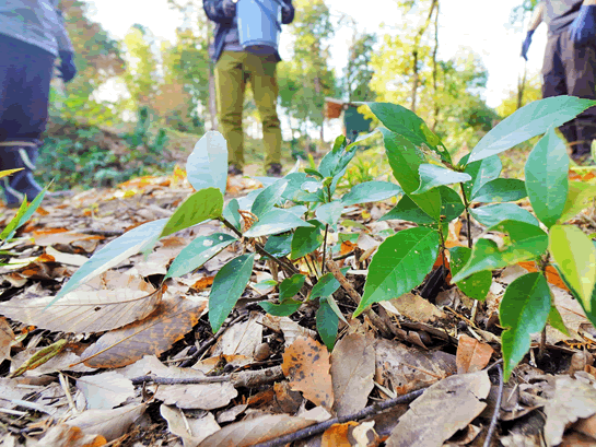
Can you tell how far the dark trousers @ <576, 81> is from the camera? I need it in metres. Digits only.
1.88

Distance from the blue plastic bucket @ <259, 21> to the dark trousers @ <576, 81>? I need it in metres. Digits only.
1.63

